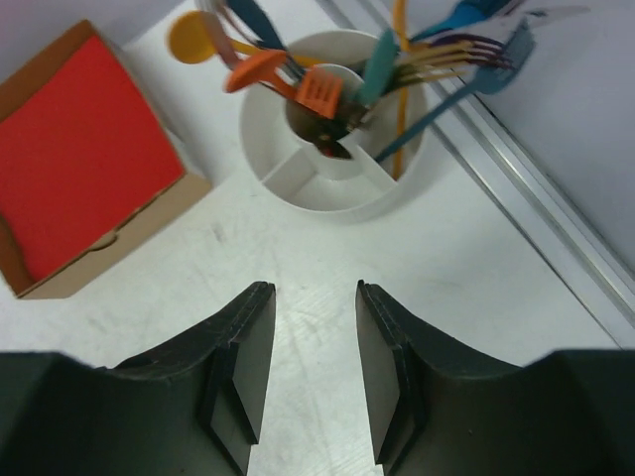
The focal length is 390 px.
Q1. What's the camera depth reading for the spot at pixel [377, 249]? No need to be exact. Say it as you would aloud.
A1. Fifteen inches.

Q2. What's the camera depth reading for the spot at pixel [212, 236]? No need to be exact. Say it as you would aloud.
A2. Sixteen inches.

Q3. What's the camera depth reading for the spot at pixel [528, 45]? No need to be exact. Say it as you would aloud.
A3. Eight inches.

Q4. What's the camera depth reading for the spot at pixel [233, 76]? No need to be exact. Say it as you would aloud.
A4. Eight inches.

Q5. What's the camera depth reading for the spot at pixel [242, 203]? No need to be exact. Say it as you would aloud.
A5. Sixteen inches.

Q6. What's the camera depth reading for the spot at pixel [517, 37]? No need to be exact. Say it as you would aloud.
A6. Eight inches.

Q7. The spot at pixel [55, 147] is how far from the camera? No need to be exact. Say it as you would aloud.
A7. Sixteen inches.

